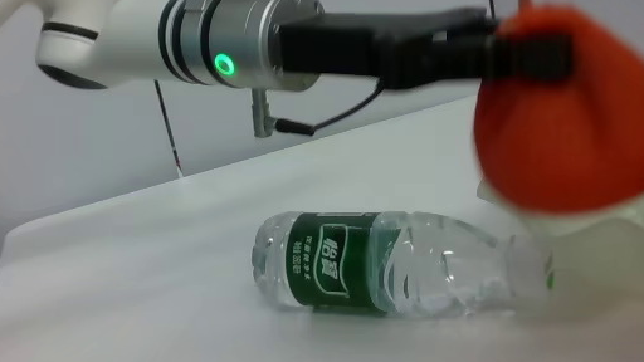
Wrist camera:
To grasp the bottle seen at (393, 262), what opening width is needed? 6 centimetres.
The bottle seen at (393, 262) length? 18 centimetres.
